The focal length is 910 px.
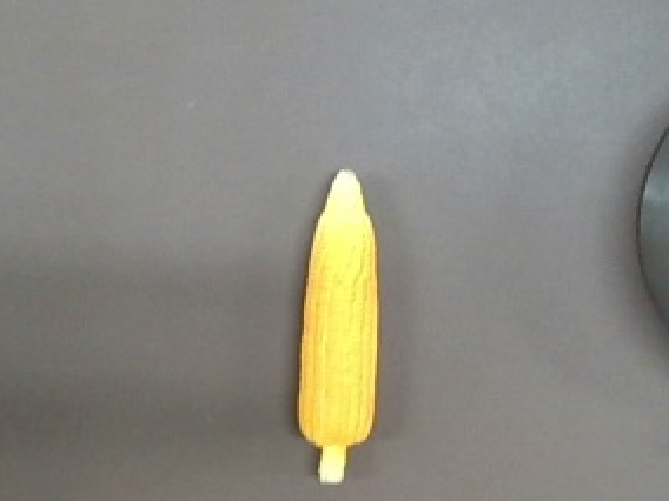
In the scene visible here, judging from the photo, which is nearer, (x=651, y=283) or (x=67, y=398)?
(x=651, y=283)

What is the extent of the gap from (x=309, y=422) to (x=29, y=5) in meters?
0.326

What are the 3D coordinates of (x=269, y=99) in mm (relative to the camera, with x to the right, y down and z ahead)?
(-42, -97, 601)

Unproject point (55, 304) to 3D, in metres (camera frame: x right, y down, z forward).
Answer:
(-0.190, 0.037, 0.620)

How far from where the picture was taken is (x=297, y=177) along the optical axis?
60.6 cm

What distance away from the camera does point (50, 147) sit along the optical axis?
610mm

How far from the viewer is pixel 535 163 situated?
1.963ft

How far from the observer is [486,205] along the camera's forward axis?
1.976ft

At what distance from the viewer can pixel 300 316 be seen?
61.4 centimetres

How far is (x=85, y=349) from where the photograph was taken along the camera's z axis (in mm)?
622

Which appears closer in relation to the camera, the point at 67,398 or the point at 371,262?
the point at 371,262

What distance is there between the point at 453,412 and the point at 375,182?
165 mm

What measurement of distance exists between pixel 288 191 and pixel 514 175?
14.8cm

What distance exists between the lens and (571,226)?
0.601 metres

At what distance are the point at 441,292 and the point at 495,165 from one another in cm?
9.0

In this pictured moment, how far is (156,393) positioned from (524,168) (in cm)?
29.0

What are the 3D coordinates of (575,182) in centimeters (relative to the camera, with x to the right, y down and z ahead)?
(15.7, -4.4, 59.8)

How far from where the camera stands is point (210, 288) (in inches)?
24.20

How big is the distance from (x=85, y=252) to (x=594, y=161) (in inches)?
13.47

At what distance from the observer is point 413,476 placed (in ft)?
2.040

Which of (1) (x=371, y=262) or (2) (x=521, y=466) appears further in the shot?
(2) (x=521, y=466)
